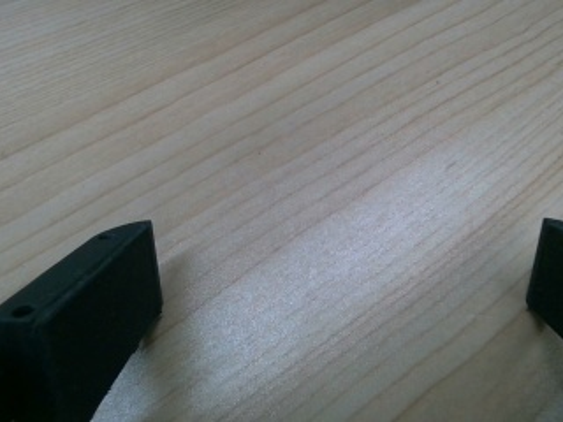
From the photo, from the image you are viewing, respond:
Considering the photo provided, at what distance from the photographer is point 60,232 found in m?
0.13

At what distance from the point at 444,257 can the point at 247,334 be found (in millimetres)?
65

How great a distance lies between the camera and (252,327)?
11.1cm

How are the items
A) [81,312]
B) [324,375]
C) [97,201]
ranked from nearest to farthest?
[81,312]
[324,375]
[97,201]

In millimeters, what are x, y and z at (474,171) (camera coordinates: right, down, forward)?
(68, -14, 131)

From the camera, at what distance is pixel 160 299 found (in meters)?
0.11

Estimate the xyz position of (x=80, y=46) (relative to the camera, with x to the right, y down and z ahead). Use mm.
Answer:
(-85, -70, 166)

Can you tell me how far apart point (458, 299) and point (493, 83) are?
93mm

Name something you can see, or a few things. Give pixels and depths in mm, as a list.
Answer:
- bench (299, 132): 141 mm

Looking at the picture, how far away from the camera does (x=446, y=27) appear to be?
0.17 metres

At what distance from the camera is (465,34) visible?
163 millimetres

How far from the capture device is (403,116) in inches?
5.63

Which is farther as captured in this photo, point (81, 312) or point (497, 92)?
point (497, 92)

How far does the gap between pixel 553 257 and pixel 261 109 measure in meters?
0.11

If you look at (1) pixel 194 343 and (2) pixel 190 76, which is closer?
(1) pixel 194 343

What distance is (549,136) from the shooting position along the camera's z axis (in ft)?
0.45

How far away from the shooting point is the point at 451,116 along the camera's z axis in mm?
142
